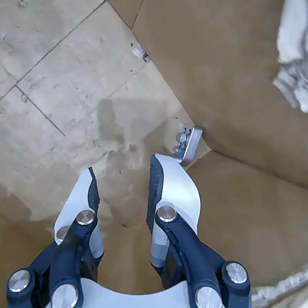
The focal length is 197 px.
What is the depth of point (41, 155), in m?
0.196
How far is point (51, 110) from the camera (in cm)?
18.7
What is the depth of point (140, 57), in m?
0.188
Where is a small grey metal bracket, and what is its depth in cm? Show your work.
Position in the image: (187, 142)
Opposite edges: (176, 142), (196, 148)
Size in the image = sqrt((196 - 176)^2 + (148 - 142)^2) = 21 px
Physical size: about 2.3 cm
Distance from the camera = focal length * physical size / size in the image = 197 * 2.3 / 21 = 21.6 cm
